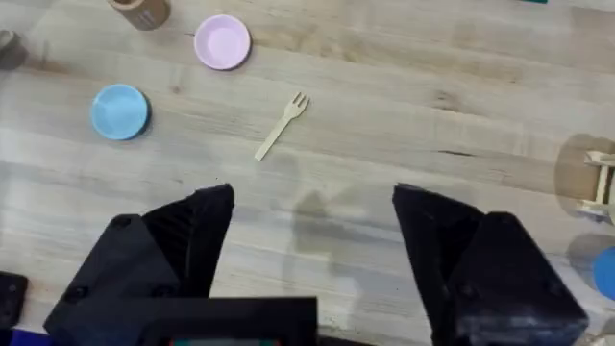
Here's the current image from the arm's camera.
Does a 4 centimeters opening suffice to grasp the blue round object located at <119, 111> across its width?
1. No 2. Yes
1
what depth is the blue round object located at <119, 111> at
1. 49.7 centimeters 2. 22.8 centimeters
1
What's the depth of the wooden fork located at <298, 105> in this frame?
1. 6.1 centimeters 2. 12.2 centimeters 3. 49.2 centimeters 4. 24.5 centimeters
3
